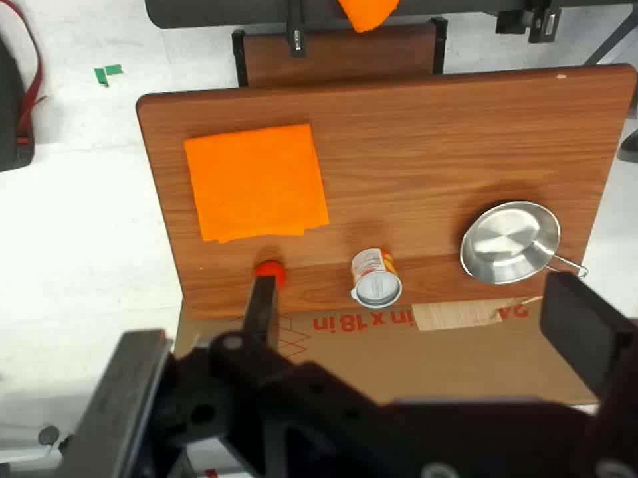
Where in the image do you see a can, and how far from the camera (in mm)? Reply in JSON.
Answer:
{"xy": [377, 279], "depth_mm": 629}

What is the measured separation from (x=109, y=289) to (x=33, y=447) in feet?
3.117

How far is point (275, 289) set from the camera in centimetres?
14.6

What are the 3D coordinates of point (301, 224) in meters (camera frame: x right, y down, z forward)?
(-0.023, -0.019, 0.634)

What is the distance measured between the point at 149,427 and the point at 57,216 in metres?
1.569

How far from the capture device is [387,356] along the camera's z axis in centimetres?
67.6

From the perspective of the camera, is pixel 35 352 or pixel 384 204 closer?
pixel 384 204

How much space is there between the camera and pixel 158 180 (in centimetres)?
62.4

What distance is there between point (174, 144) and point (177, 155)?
0.014 meters

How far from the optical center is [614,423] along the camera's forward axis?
79mm

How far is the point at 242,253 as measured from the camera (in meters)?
0.681

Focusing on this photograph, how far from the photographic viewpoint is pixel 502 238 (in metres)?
0.653

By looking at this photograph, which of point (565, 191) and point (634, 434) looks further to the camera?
point (565, 191)

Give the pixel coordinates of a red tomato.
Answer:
(272, 271)

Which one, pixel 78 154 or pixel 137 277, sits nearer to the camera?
pixel 78 154

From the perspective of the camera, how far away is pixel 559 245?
665 mm

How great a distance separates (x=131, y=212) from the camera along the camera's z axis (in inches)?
57.56

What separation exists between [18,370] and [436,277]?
175.9 cm

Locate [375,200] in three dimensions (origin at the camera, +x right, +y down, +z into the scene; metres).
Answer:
(0.073, -0.050, 0.636)

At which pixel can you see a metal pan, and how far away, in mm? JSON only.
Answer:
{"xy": [509, 243], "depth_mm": 656}
